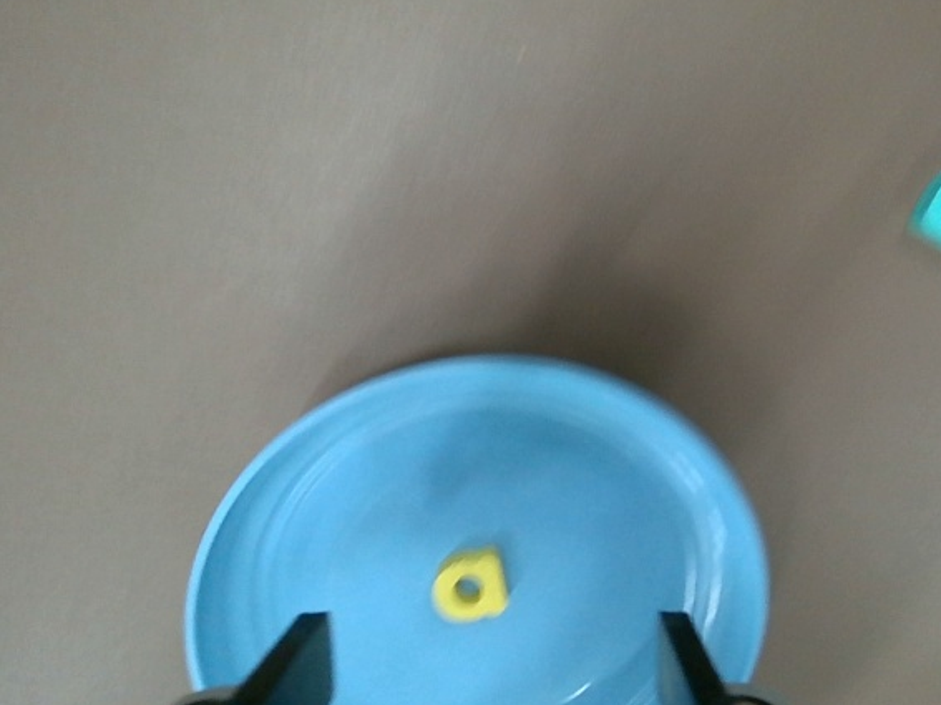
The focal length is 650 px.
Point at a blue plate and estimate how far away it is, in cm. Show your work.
Position in the image: (618, 520)
Opposite edges: (193, 568), (765, 568)
Size in pixels = 765 − 193 = 572 px
Actual size ≈ 18.6 cm
Distance = focal length × actual size / size in pixels = 650 × 18.6 / 572 = 21.1 cm
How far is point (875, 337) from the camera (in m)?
0.24
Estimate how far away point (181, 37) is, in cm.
18.7
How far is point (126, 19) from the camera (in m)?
0.18
